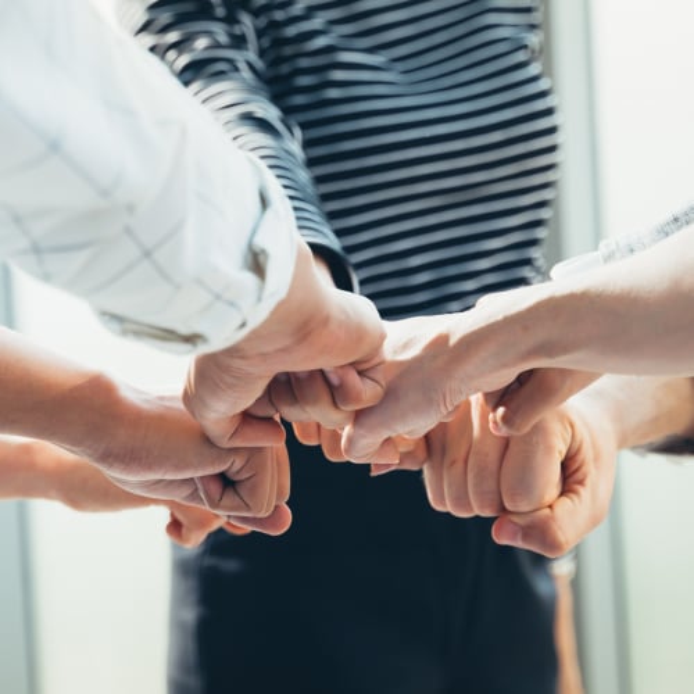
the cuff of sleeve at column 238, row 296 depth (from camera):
96.4 cm
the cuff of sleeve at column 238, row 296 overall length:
11.5 cm
